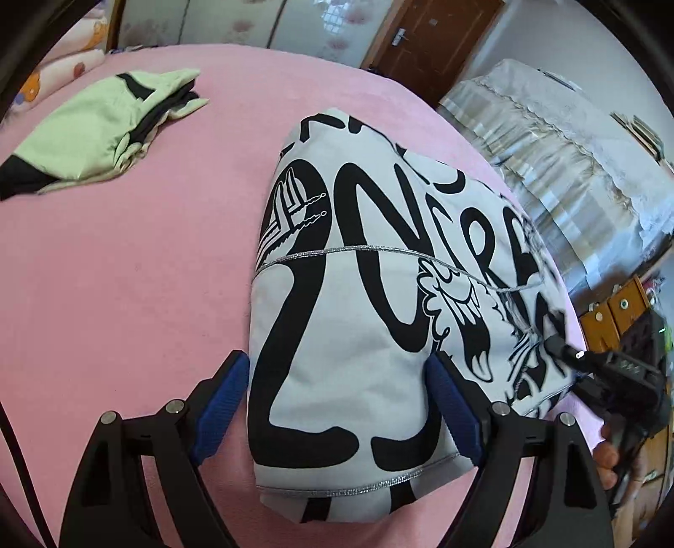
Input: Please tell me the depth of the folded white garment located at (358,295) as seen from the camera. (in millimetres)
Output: 121
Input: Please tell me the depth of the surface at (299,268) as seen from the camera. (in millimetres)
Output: 130
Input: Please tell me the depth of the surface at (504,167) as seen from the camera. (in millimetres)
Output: 926
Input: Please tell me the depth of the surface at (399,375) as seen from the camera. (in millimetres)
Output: 108
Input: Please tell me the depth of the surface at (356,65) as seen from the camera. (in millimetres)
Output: 1377
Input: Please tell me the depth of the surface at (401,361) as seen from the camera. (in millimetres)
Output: 112
